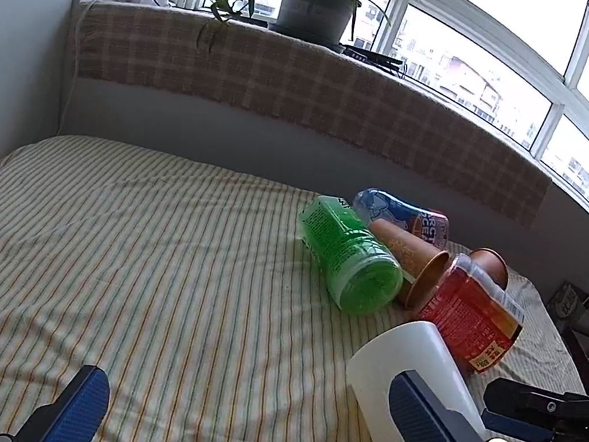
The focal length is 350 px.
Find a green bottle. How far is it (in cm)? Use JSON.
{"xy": [363, 276], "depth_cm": 27.5}
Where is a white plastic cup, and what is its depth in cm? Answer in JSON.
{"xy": [414, 346], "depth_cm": 20.2}
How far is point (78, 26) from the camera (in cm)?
40.3
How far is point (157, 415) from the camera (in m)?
0.194
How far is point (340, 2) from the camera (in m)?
0.456
